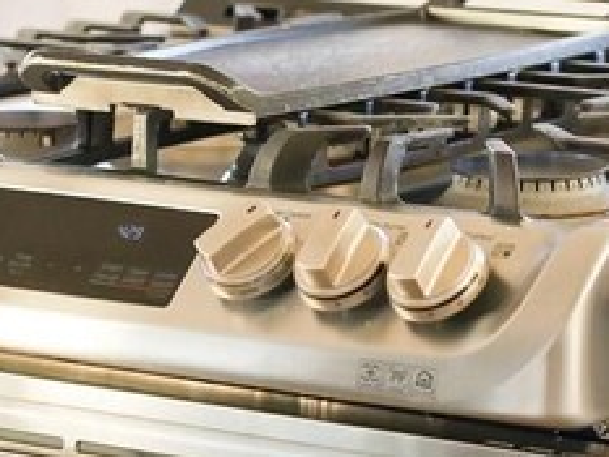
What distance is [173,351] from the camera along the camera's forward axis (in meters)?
1.33

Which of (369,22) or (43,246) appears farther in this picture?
(369,22)

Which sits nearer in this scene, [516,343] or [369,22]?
[516,343]

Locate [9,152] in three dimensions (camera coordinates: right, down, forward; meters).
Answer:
(-0.17, -0.04, 1.49)

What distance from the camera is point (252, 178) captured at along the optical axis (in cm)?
138

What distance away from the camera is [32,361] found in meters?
1.41

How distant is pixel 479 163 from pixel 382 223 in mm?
106

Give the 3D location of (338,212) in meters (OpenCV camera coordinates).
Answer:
(0.02, -0.01, 1.30)

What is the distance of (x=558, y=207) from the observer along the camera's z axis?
1306 millimetres

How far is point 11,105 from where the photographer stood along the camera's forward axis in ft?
5.44

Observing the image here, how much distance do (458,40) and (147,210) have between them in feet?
1.16

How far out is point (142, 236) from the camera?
4.47 feet

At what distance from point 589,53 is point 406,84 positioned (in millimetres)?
241

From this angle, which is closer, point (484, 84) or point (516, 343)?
point (516, 343)

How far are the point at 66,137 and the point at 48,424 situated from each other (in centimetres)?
19

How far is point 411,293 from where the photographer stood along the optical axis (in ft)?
4.06

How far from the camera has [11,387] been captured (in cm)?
141

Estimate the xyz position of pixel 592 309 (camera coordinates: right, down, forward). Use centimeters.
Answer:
(13, 4, 124)

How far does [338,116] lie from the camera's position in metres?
1.47

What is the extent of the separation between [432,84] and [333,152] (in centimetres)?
7

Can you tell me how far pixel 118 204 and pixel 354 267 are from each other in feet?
0.55
